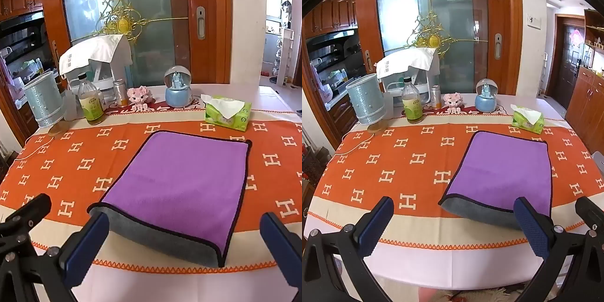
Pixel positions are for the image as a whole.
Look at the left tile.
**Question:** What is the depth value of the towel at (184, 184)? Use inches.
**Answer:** 15.3in

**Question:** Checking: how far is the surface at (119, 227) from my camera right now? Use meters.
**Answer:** 0.331m

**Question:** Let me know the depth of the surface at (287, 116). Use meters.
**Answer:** 0.515m

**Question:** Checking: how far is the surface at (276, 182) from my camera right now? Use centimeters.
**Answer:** 34.0cm

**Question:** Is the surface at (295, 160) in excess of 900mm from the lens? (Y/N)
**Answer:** N

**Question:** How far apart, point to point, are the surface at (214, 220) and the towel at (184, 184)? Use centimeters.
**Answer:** 10.7cm

